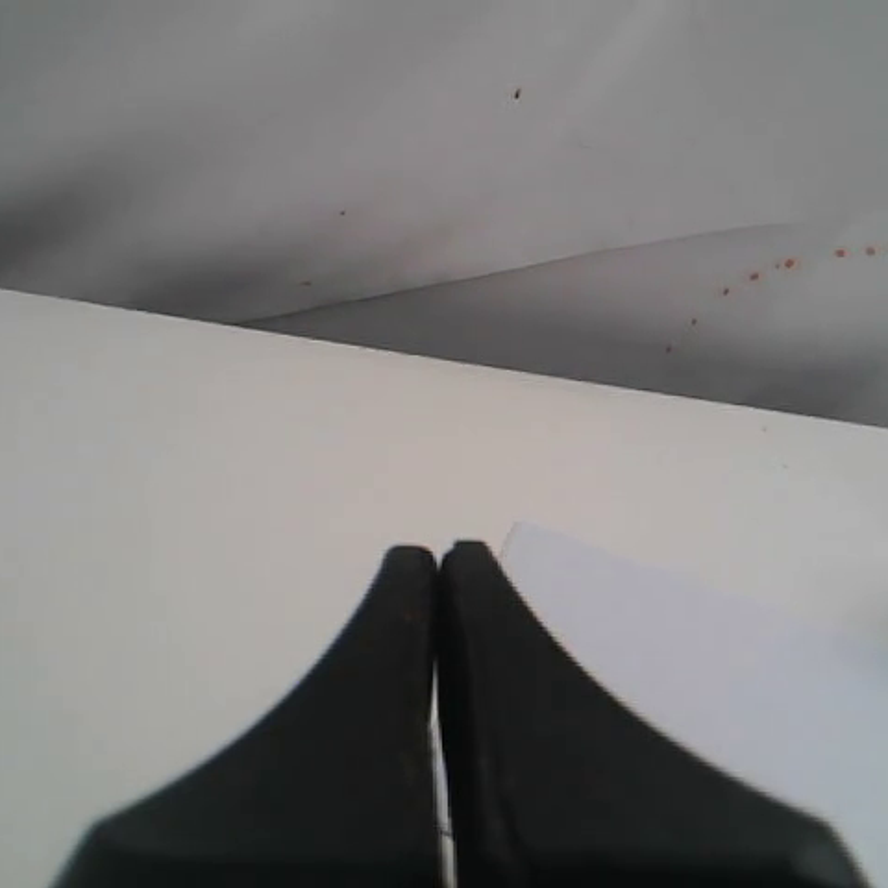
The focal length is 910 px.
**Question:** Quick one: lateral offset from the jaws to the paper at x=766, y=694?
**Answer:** That's 17.2 centimeters right.

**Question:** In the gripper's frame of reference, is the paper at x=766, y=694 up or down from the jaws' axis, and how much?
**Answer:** Go 23.6 centimeters down.

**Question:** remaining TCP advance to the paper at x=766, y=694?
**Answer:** That'd be 29.1 centimeters.

